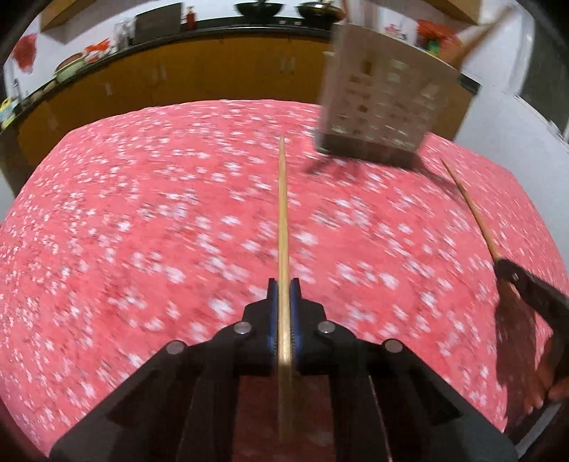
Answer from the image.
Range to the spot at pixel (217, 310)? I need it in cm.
11.6 centimeters.
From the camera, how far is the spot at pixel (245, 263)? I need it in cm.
13.7 centimeters.
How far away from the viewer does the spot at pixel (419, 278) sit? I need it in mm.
140 millimeters.
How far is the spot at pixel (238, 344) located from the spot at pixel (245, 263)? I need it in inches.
2.8 inches.
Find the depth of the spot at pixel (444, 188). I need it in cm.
21.7 centimeters.
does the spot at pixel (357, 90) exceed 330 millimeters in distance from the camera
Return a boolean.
False
